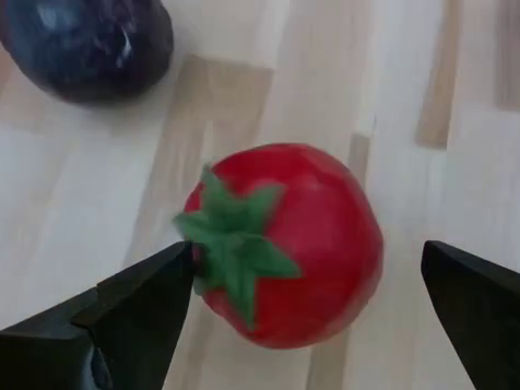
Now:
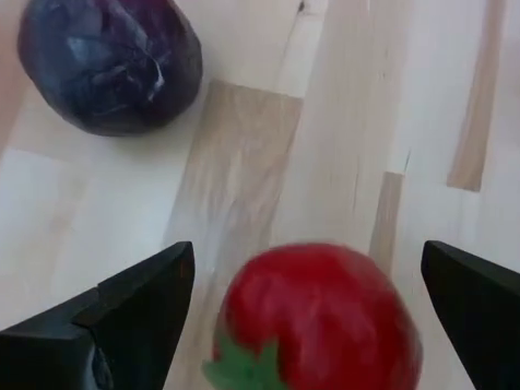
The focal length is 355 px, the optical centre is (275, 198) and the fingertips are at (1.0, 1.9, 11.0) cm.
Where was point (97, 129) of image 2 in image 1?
[71, 95]
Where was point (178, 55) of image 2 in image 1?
[146, 24]
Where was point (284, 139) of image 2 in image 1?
[254, 109]
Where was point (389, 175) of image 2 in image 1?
[357, 138]
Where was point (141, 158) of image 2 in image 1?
[116, 132]
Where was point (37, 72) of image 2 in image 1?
[11, 41]
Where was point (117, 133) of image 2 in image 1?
[90, 101]
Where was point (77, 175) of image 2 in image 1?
[56, 150]
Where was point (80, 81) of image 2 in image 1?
[50, 46]
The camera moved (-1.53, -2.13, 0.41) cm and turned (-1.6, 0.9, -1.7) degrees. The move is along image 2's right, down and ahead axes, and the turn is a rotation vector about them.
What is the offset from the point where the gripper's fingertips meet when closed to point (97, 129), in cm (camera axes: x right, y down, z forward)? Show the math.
Same point in image 1: (71, 95)
Lens distortion: small
Corrected for the turn = (71, 95) rotated by (1.6, -0.9, 1.7) degrees = (65, 77)
Parallax in y = 77 − 129 = -52 px
Pixels from centre = 77 − 198 = -121 px
Depth = (focal length × move down − pixels from centre × move ahead) ÷ parallax = (355 × (-2.13) − (-121) × 0.41) ÷ (-52) = (-756.15 − (-49.61)) ÷ (-52) = -706.54 ÷ (-52) = 13.6 cm
Right of the camera = (x − centre x) × depth ÷ focal length = (97 − 275) × 13.6 ÷ 355 = -6.8 cm
Down from the camera = (y − centre y) × depth ÷ focal length = (129 − 198) × 13.6 ÷ 355 = -2.6 cm
Offset = (right, down, depth) − fingertips = (-6.8, -2.6, 13.6) − (1.0, 1.9, 11.0) = (-7.8, -4.5, 2.6) cm
Is that point where the fingertips would close? no
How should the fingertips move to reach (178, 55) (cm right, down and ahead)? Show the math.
Same point in image 1: (146, 24)
Lens distortion: small
Corrected for the turn = (146, 24) rotated by (1.6, -0.9, 1.7) degrees = (143, 7)
Parallax in y = 7 − 55 = -48 px
Pixels from centre = 7 − 198 = -191 px
Depth = (focal length × move down − pixels from centre × move ahead) ÷ parallax = (355 × (-2.13) − (-191) × 0.41) ÷ (-48) = (-756.15 − (-78.31)) ÷ (-48) = -677.84 ÷ (-48) = 14.1 cm
Right of the camera = (x − centre x) × depth ÷ focal length = (178 − 275) × 14.1 ÷ 355 = -3.9 cm
Down from the camera = (y − centre y) × depth ÷ focal length = (55 − 198) × 14.1 ÷ 355 = -5.7 cm
Offset = (right, down, depth) − fingertips = (-3.9, -5.7, 14.1) − (1.0, 1.9, 11.0) = (-4.9, -7.6, 3.1) cm
Is that point where the fingertips would close? no
